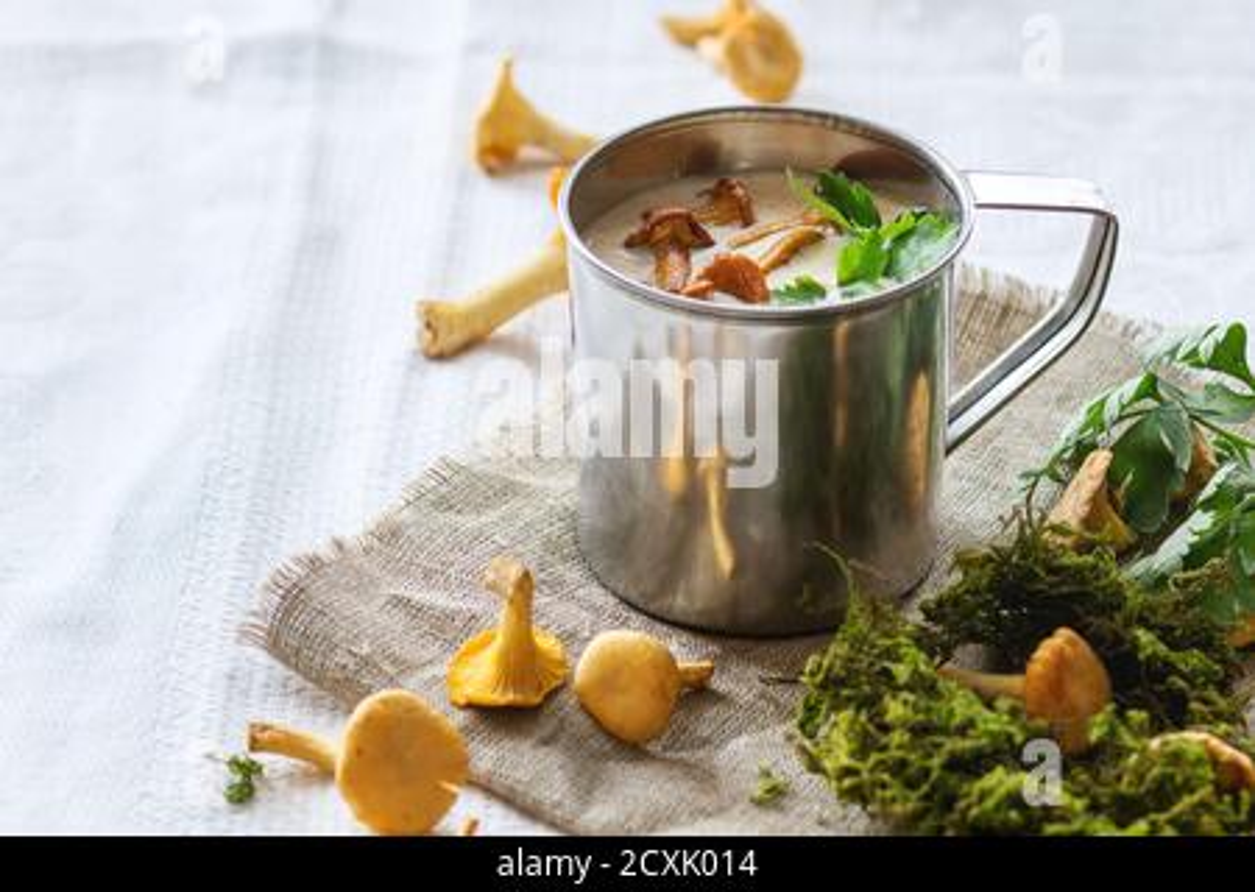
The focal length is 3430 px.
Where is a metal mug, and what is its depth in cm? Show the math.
Position in the image: (824, 380)
Endpoints: (679, 620), (913, 140)
Apparent span = √((913 − 679)² + (620 − 140)²) = 534 px
Physical span ≈ 10.4 cm
Depth = focal length × physical span / apparent span = 3430 × 10.4 / 534 = 66.8 cm
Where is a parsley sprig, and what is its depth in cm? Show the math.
Position in the image: (874, 235)
Endpoints: (787, 177), (935, 263)
Apparent span = √((935 − 787)² + (263 − 177)²) = 171 px
Physical span ≈ 3.3 cm
Depth = focal length × physical span / apparent span = 3430 × 3.3 / 171 = 66.2 cm
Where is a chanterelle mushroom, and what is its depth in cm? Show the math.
Position in the image: (383, 762)
Endpoints: (249, 728), (464, 779)
Apparent span = √((464 − 249)² + (779 − 728)²) = 221 px
Physical span ≈ 4.0 cm
Depth = focal length × physical span / apparent span = 3430 × 4.0 / 221 = 62.1 cm
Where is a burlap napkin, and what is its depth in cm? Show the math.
Position in the image: (531, 522)
Endpoints: (313, 681), (1133, 363)
Apparent span = √((1133 − 313)² + (681 − 363)²) = 880 px
Physical span ≈ 17.4 cm
Depth = focal length × physical span / apparent span = 3430 × 17.4 / 880 = 67.8 cm
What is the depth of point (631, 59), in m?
0.916
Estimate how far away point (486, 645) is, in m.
0.665
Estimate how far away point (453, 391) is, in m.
0.770
